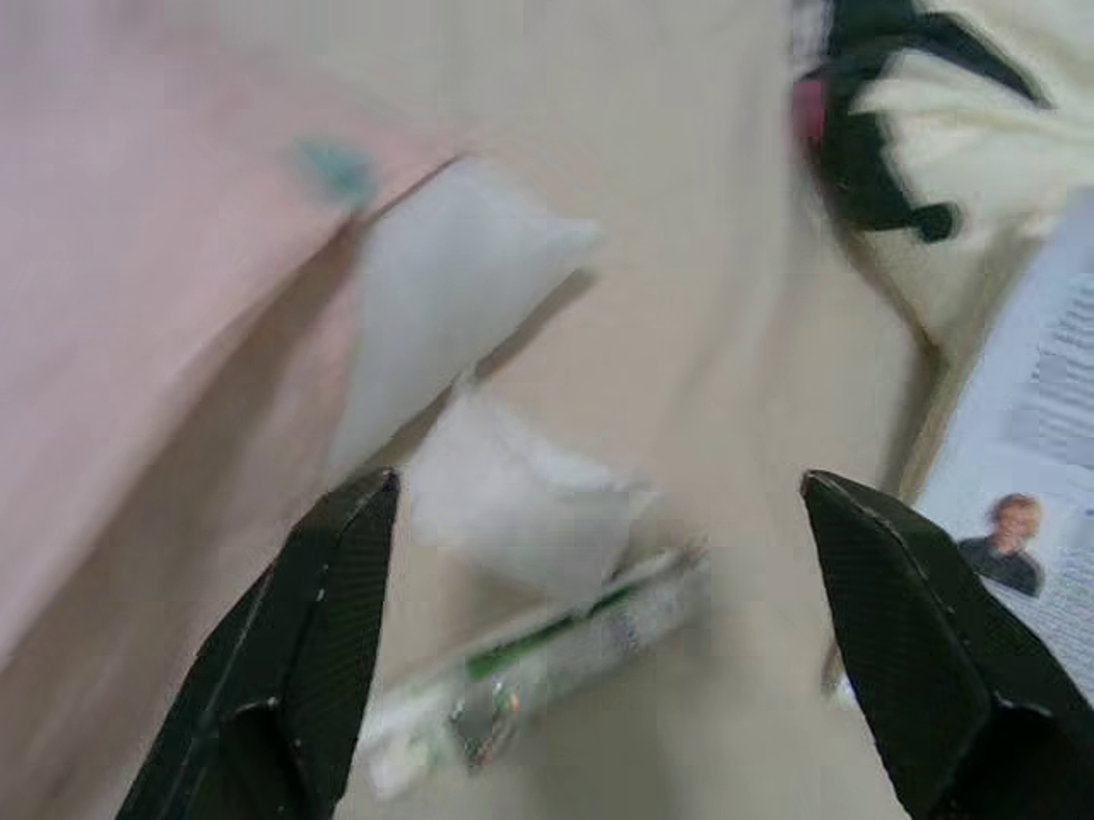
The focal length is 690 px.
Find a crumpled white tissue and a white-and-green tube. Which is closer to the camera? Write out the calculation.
Crumpled white tissue: at (523, 497), depth ≈ 28.9 cm
White-and-green tube: at (549, 668), depth ≈ 25.9 cm
Comparison: 25.9 < 28.9
Closer: white-and-green tube
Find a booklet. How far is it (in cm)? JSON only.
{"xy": [1026, 511], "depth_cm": 25.0}
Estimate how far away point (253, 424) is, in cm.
21.4
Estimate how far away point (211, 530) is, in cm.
21.5
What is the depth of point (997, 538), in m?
0.251
